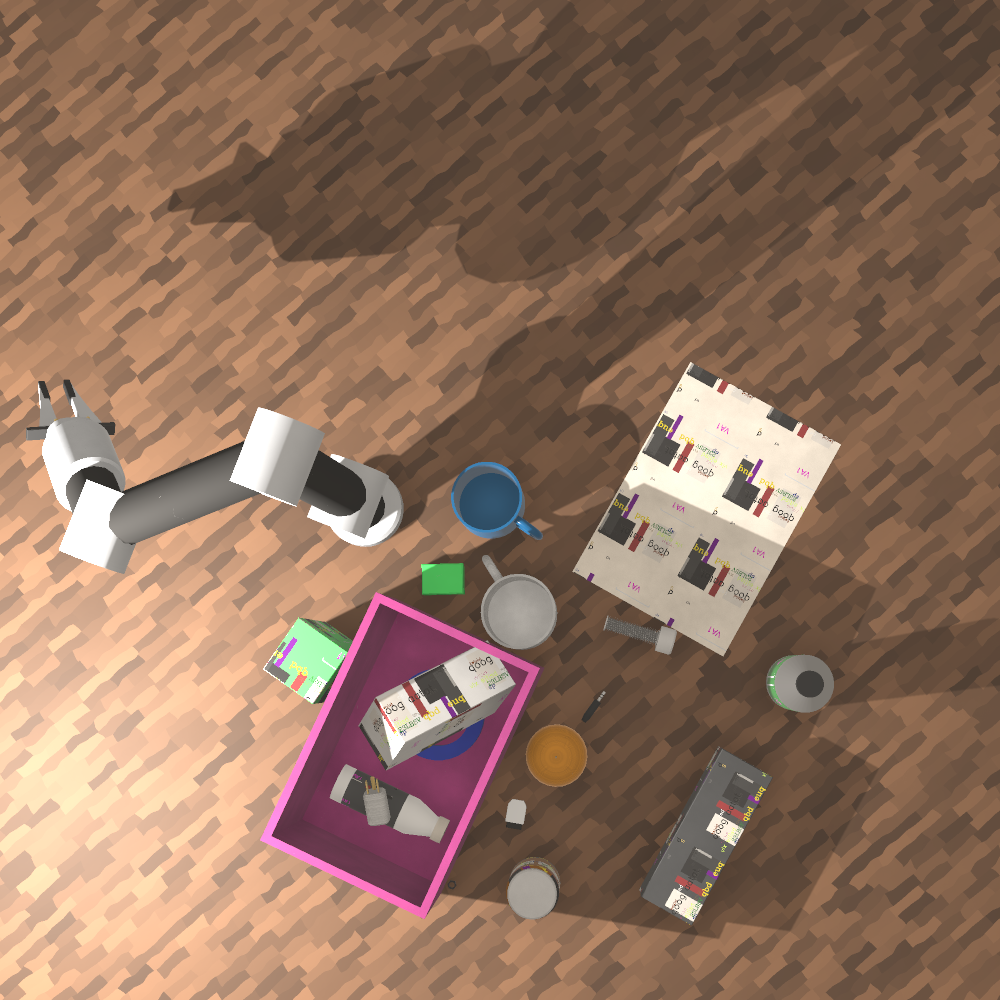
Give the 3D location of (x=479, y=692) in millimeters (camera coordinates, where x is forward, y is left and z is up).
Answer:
(2084, 24, -221)

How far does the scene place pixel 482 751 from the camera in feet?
7.236

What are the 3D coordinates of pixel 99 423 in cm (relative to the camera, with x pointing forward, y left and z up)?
(199.9, 44.1, 8.4)

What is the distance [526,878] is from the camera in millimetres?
2076

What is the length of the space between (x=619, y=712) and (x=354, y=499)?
44.9cm

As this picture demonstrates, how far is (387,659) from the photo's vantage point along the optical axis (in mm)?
2221

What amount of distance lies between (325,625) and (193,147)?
2.078 ft

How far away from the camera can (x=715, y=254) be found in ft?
7.382

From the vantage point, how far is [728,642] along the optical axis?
2.206 metres

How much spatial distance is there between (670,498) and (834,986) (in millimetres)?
615

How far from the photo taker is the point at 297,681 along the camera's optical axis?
2.018m

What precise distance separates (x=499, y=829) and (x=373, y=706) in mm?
258

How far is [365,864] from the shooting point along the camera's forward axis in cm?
209.4

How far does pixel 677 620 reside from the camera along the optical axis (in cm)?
221.1
